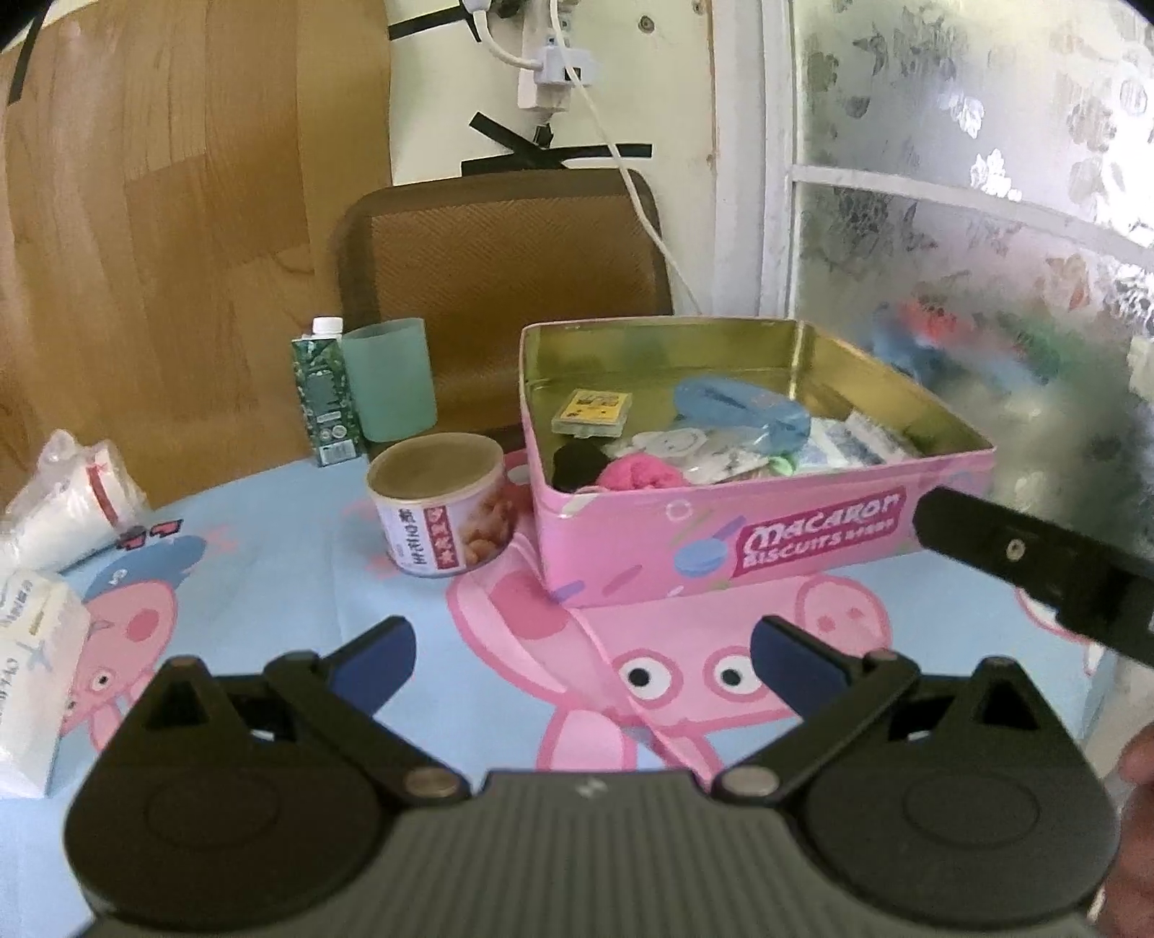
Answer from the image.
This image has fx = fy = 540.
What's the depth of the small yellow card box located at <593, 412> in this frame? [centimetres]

42.1 cm

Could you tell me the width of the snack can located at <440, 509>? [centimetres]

6.7 cm

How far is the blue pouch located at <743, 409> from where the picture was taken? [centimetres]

37.7 cm

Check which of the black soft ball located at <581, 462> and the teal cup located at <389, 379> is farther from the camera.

the teal cup

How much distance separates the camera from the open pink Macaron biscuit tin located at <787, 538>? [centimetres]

26.6 cm

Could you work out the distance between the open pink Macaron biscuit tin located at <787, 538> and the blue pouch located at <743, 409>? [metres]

0.140 m

